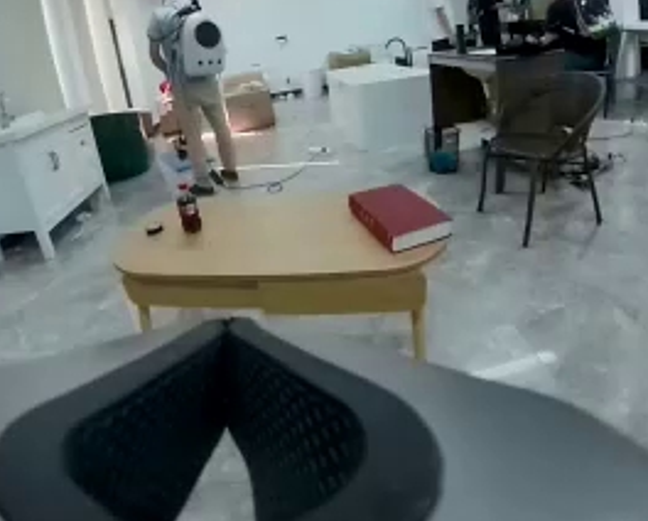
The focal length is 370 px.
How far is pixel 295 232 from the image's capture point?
1082mm

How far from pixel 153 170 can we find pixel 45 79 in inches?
55.01

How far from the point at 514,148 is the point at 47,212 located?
2.53m

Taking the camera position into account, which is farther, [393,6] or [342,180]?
[393,6]

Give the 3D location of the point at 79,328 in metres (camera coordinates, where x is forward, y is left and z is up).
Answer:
(1.407, 1.003, -0.345)

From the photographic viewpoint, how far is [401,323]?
1404 mm

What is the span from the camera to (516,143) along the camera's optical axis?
1.67m

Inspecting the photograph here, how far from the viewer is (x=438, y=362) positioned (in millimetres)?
1236

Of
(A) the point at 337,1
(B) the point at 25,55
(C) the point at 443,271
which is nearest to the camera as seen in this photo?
(C) the point at 443,271

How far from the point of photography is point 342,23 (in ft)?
15.81

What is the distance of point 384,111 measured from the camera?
286.3cm

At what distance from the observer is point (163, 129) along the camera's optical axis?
14.794 feet

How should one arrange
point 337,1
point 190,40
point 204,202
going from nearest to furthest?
point 204,202, point 190,40, point 337,1

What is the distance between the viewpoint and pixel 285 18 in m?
4.65

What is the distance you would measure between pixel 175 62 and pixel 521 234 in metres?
2.24

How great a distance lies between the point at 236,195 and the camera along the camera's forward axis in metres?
2.54

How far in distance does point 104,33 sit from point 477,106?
4399 mm

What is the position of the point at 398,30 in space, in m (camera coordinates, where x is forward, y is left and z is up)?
(5.000, -1.300, 3.378)

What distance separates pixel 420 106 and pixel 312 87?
2.91 meters

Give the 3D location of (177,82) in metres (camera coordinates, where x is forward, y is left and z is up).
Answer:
(2.136, 0.960, 1.164)

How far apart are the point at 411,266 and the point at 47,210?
81.04 inches

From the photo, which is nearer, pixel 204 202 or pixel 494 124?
pixel 204 202
